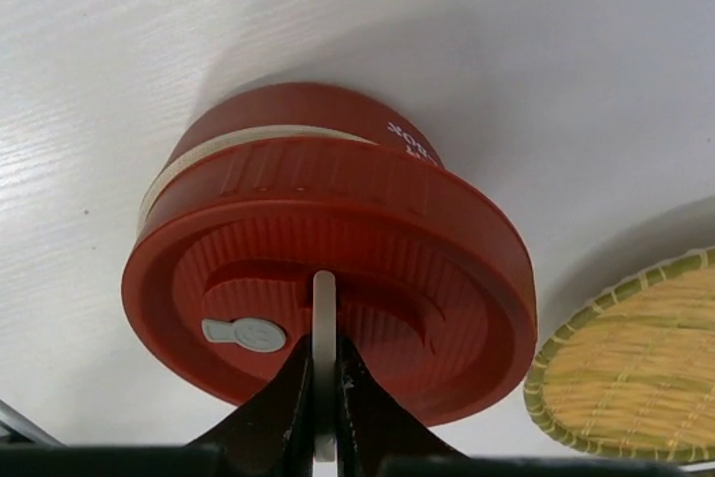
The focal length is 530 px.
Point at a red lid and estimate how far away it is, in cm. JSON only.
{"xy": [432, 266], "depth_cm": 12.4}
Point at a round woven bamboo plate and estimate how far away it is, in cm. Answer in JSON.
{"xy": [655, 371], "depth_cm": 27.5}
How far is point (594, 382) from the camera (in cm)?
27.8
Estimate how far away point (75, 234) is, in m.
0.235
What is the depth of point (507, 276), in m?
0.114
